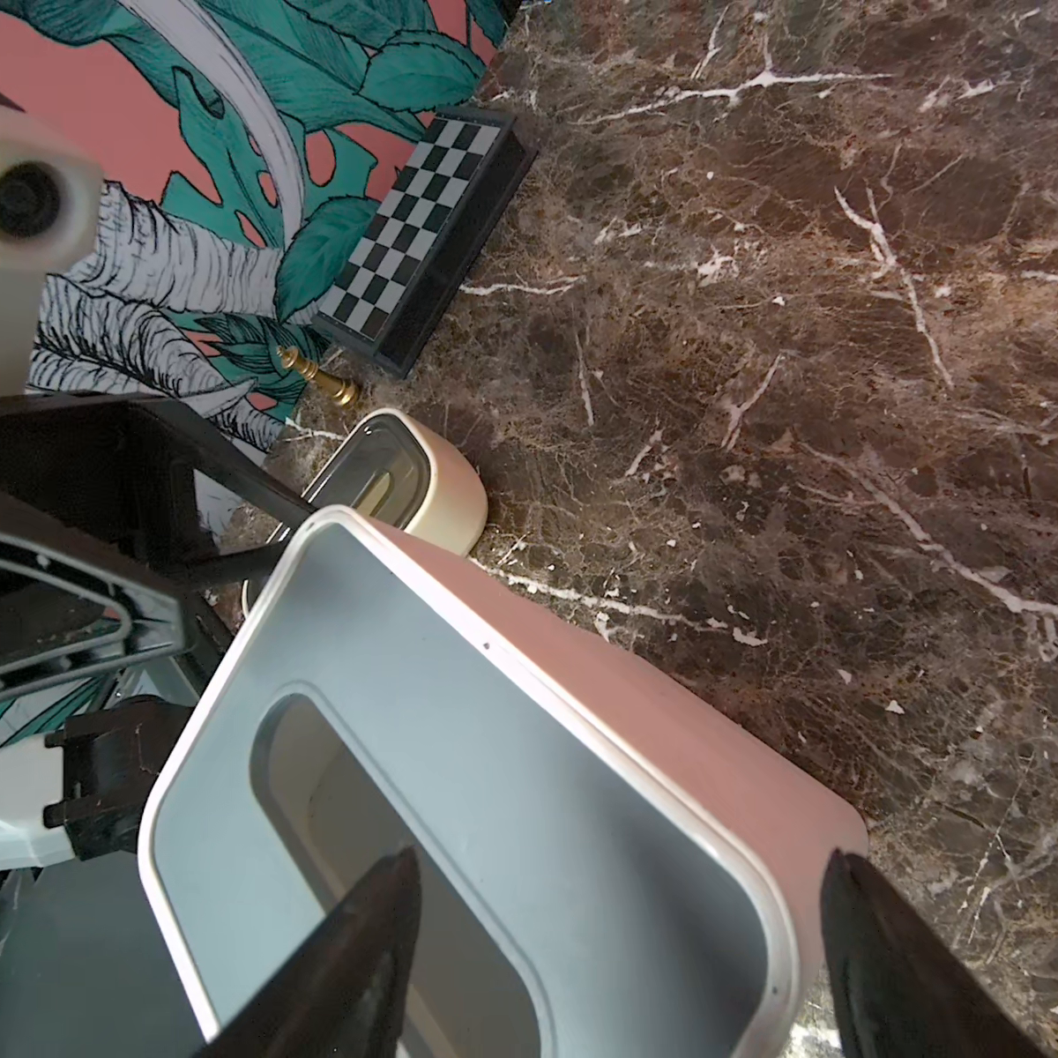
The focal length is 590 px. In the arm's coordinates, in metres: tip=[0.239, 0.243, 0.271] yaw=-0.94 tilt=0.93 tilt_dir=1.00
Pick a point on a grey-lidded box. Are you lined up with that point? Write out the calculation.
Grey-lidded box: pixel (509, 779)
Spot straight below the gripper: (662, 871)
Error right in the image ~ -0.037 m
Error up in the image ~ 0.016 m
Image right, in the arm's axes = (cos(yaw), sin(yaw)) = (cos(-0.94), sin(-0.94)) = (0.590, -0.808)
Image up, in the arm's axes = (-sin(yaw), cos(yaw)) = (0.808, 0.590)
Move = error right * image right + error up * image up = -0.037 * (0.590, -0.808) + 0.016 * (0.808, 0.590) = (-0.009, 0.039) m
Goal = tip + move = (0.239, 0.243) + (-0.009, 0.039) = (0.230, 0.282) m
Length of the move = sqrt((-0.009)**2 + 0.039**2) = 0.040 m
Lined up (within 0.02 m)? 0.040 >= 0.02, so no
